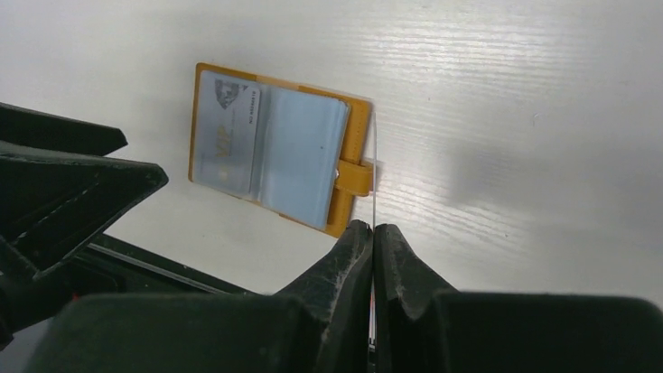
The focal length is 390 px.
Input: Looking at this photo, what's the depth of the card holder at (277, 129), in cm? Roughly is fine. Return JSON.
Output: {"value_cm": 30}
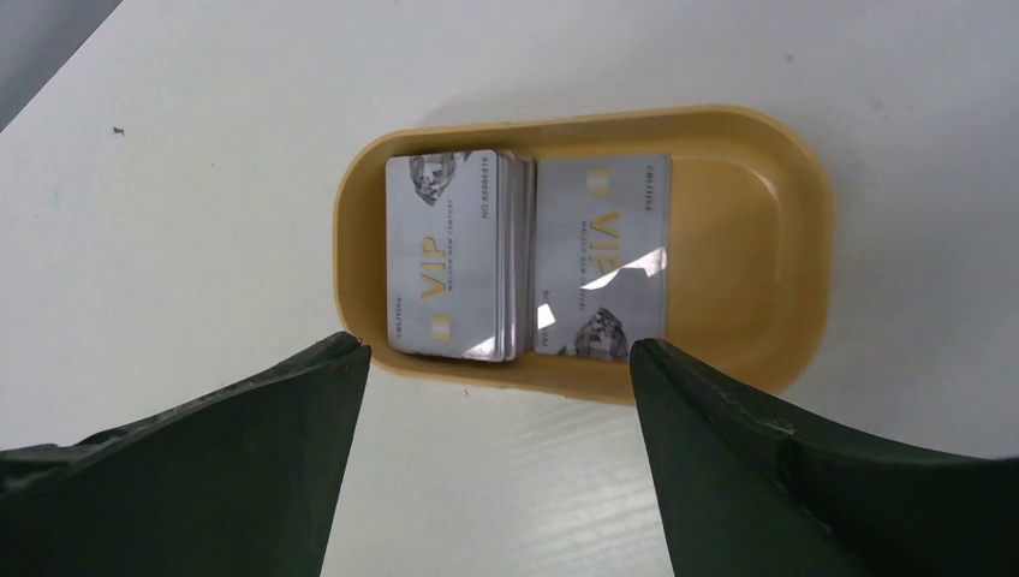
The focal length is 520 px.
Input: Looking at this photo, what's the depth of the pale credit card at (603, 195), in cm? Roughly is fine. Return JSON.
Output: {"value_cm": 22}
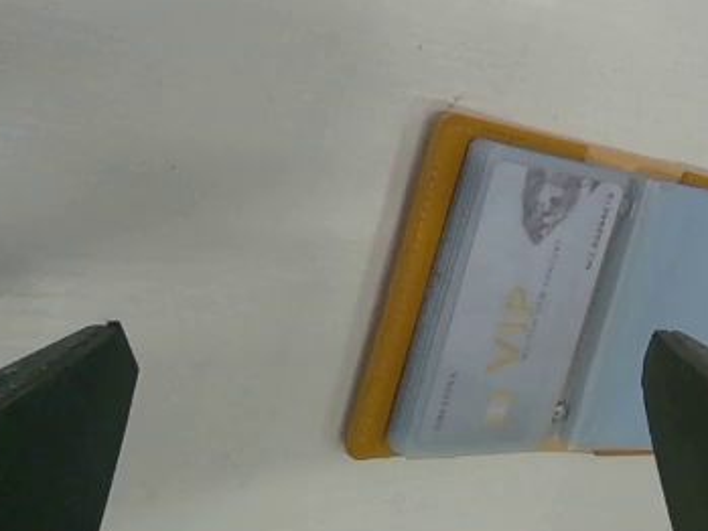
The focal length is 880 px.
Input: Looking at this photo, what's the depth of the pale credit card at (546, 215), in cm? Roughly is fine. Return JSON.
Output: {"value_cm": 26}
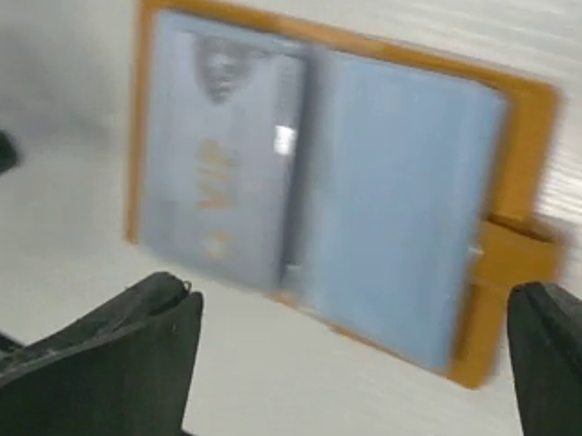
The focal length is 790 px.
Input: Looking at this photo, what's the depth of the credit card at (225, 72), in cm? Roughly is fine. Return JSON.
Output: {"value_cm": 28}
